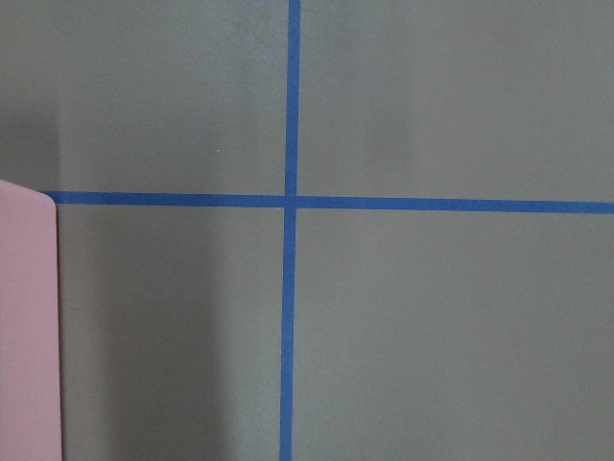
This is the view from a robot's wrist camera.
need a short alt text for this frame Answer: Wrist-camera view of a gray surface with crossing blue lines and part of a pink object at the left edge.
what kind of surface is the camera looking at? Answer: A plain, flat gray surface, lit a bit unevenly.
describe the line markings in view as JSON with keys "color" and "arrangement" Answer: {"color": "blue", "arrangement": "one roughly vertical and one roughly horizontal line crossing"}
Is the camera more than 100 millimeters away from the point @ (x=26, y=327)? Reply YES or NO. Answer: YES.
